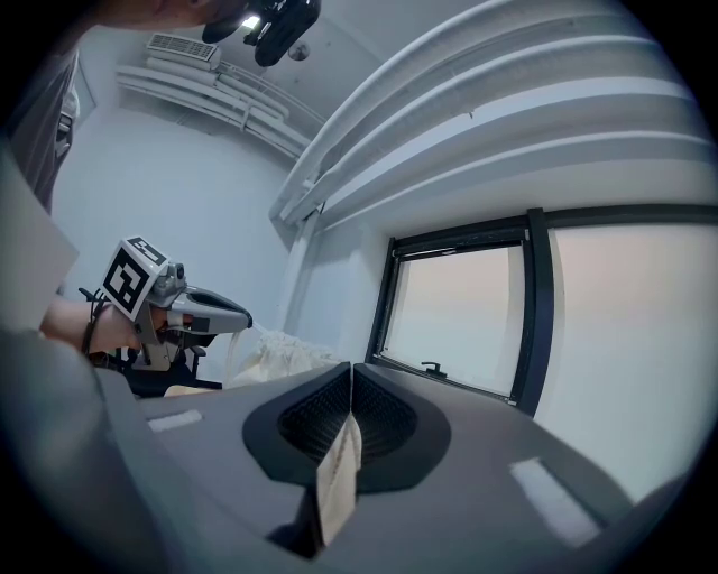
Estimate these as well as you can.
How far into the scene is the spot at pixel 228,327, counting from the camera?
The spot at pixel 228,327 appears at a camera distance of 0.184 metres.
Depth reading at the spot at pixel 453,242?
By my estimate, the spot at pixel 453,242 is 0.821 metres from the camera.
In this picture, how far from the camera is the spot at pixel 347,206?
The distance between the lens and the spot at pixel 347,206 is 1.242 metres.
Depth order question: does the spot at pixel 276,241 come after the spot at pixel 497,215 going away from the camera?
yes
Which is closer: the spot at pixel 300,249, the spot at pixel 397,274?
Between the spot at pixel 300,249 and the spot at pixel 397,274, the one that comes first in depth is the spot at pixel 397,274.
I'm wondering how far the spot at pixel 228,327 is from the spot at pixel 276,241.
A straight line from the spot at pixel 276,241 to the spot at pixel 228,327 would be 1.630 metres long.
